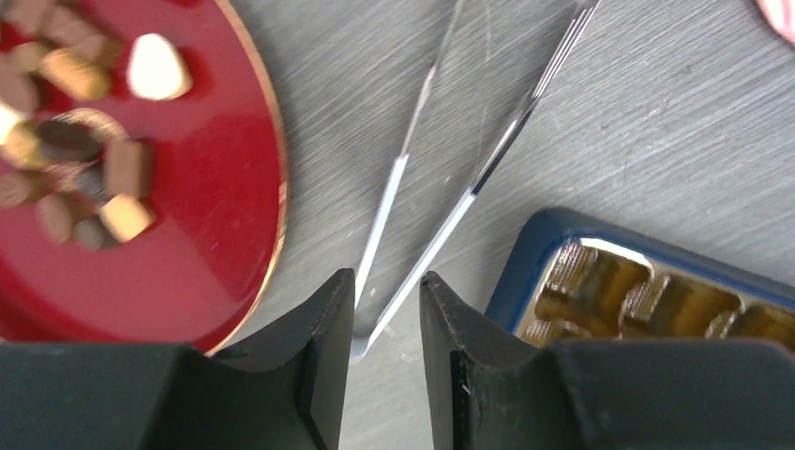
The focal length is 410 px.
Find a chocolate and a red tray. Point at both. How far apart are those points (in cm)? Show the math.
Chocolate: pixel (70, 144), depth ≈ 25.2 cm
Red tray: pixel (170, 288), depth ≈ 28.6 cm
Gap in the image plane ≈ 10.5 cm
Depth gap = 28.6 - 25.2 = 3.4 cm
Straight-line distance = sqrt(gap in the image plane^2 + depth gap^2) = sqrt(10.5^2 + 3.4^2) = 11.0 cm
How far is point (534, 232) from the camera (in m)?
0.21
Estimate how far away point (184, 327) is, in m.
0.29
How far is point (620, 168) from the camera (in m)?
0.22
